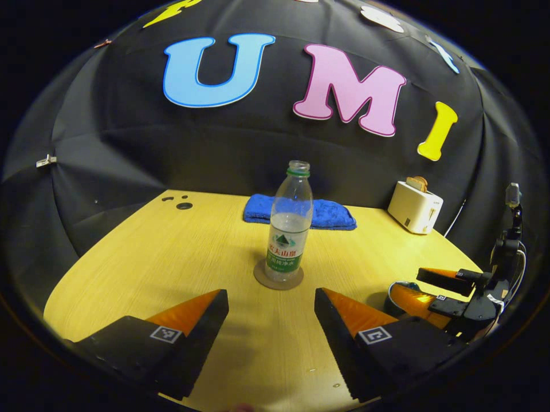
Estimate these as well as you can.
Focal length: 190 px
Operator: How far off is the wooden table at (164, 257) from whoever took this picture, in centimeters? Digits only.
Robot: 32.4
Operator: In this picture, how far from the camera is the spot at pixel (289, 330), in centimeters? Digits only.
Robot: 22.1
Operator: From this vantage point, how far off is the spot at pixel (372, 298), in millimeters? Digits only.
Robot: 279
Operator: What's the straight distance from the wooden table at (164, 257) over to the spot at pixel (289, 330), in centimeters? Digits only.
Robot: 29.4
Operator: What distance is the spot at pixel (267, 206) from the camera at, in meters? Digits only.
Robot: 0.550
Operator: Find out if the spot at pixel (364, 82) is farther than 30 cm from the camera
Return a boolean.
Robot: True
